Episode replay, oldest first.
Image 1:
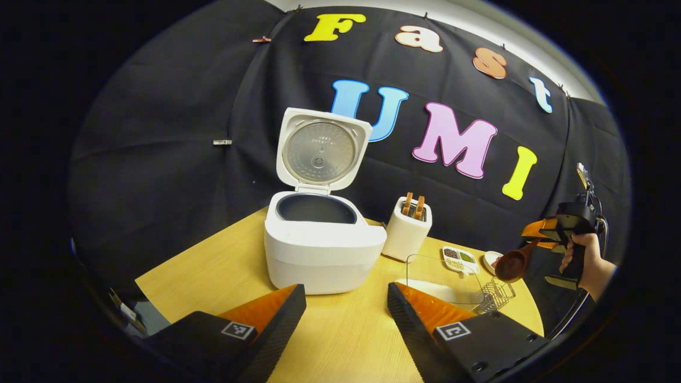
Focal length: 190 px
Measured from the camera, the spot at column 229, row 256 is 402 mm away.
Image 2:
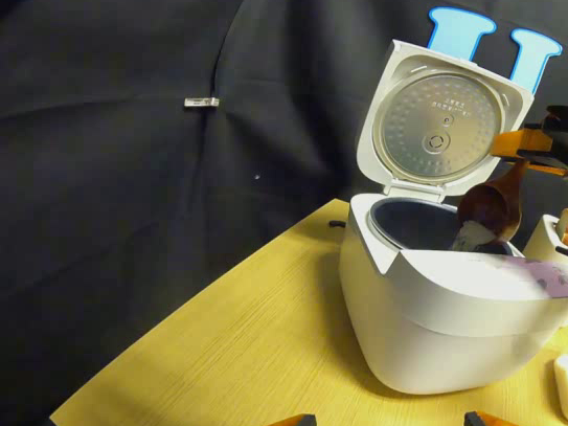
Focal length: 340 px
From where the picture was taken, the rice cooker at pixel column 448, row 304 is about 230 mm away.
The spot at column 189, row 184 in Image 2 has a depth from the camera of 913 mm.
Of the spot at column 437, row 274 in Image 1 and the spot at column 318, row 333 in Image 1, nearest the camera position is the spot at column 318, row 333 in Image 1.
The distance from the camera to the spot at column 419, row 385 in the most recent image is 276 mm.
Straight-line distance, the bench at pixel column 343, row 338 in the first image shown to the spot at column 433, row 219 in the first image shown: 689 mm.
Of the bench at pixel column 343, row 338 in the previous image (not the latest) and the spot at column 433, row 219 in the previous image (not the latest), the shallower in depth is the bench at pixel column 343, row 338 in the previous image (not the latest).
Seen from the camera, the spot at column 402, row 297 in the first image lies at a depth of 111 mm.
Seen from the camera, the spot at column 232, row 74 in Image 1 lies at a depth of 636 mm.
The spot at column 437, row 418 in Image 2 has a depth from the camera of 270 mm.
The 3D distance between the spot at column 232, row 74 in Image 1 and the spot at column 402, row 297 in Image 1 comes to 1073 mm.
